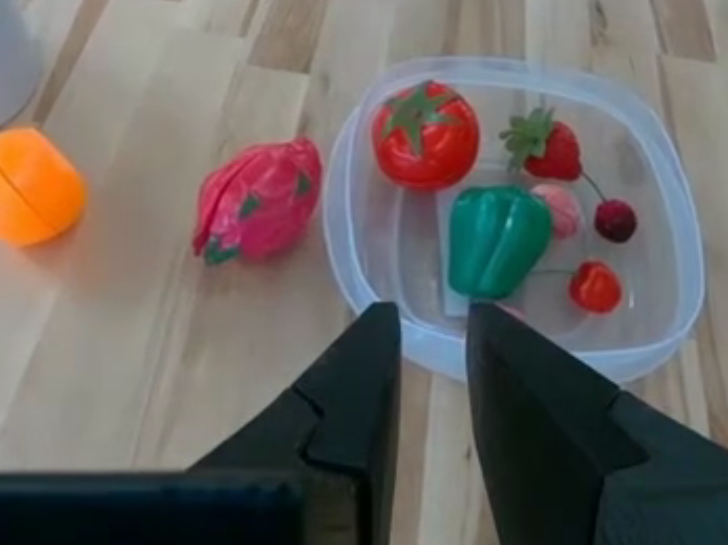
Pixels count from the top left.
The pink fruit seen at (263, 191) reaches the green toy pepper seen at (500, 214) after moving, by the camera's directions, 0.11 metres to the right, 0.01 metres down and 0.00 metres back.
To line up with the gripper, the orange toy fruit seen at (15, 179) should be shifted sideways, as seen in the image, to the right.
Horizontal move in the image needed to bring the orange toy fruit seen at (15, 179) to the tomato seen at (426, 128): right.
The tomato seen at (426, 128) is the target; the vertical direction the green toy pepper seen at (500, 214) needs to travel in the image is up.
